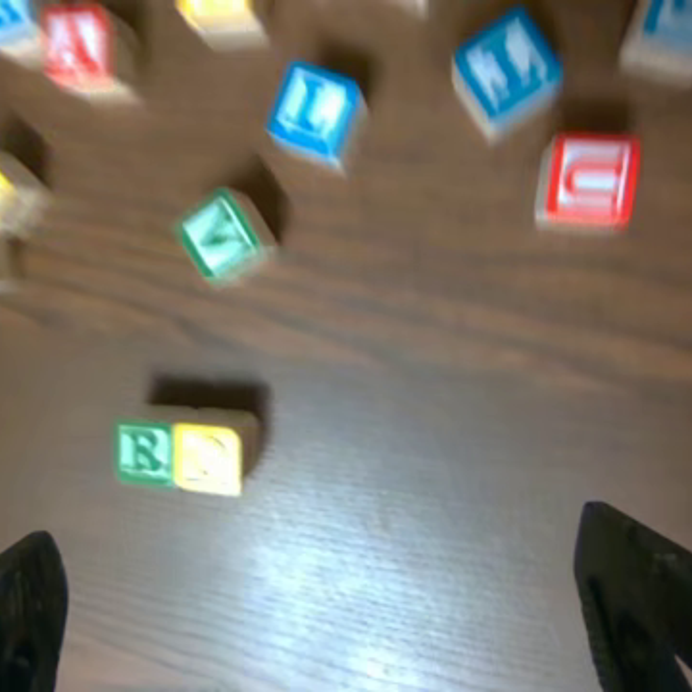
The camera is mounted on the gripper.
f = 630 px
<question>Which side should I shove the green block at column 145, row 439 from, left or right, so it slides out of the frame across the more distant side edge?</question>
<answer>left</answer>
<question>If the photo were rotated a quarter turn clockwise, would the pale yellow-faced cube at column 210, row 452 end up nearer the bottom or top?</question>
<answer>top</answer>
